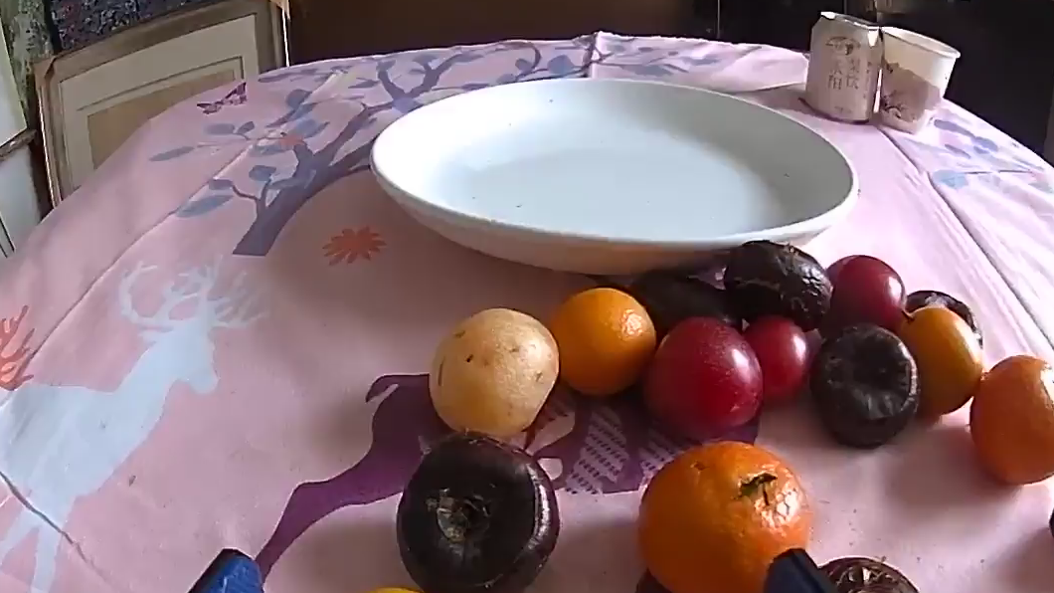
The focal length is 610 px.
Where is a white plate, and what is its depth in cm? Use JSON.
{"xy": [594, 178], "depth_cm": 32.8}
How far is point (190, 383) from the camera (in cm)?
23.0
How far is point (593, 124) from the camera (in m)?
0.383
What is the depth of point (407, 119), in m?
0.334
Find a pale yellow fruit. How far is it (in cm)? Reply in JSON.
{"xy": [494, 371], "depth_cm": 18.0}
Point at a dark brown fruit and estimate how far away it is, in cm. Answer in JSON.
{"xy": [864, 371], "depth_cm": 18.3}
